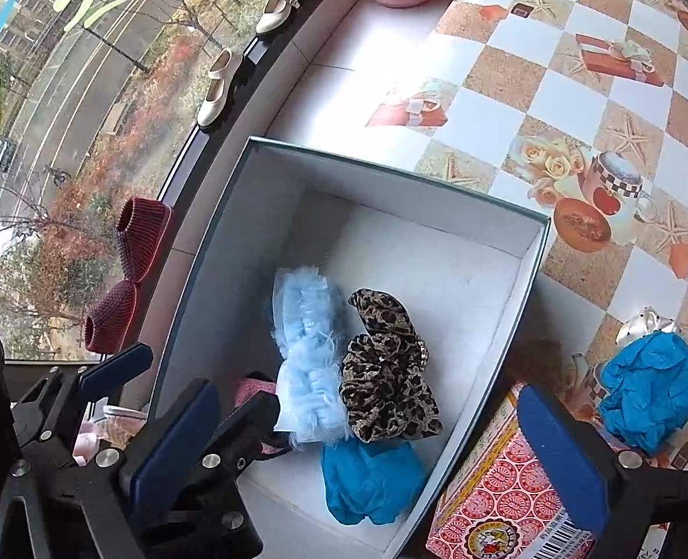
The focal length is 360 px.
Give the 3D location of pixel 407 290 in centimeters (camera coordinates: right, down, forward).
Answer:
(5.0, 0.9, 27.8)

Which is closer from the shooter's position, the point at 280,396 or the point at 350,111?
the point at 280,396

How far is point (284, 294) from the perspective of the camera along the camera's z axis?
271mm

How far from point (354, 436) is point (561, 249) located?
0.688 ft

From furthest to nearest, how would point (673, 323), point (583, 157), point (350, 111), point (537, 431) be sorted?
point (350, 111)
point (583, 157)
point (673, 323)
point (537, 431)

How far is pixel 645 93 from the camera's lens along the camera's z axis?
218 mm

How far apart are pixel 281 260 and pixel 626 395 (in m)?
0.293

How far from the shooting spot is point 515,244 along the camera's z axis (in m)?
0.225

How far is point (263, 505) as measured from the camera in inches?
10.58

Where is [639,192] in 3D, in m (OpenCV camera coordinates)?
(0.248, -0.075, 0.220)

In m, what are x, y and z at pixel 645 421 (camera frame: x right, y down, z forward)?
(0.170, 0.082, 0.138)

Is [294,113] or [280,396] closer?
[280,396]

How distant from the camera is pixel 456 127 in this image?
0.932 ft

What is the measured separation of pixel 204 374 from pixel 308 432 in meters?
0.112

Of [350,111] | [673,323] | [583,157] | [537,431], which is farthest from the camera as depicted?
[350,111]

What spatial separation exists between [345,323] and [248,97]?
35.64 inches

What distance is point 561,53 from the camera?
25.2 cm

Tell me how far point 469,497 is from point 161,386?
0.224m

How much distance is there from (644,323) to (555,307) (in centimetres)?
7.4

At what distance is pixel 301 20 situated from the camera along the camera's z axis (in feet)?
2.974

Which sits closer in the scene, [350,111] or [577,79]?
[577,79]

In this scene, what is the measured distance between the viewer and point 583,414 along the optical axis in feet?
0.712

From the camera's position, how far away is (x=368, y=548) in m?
0.249
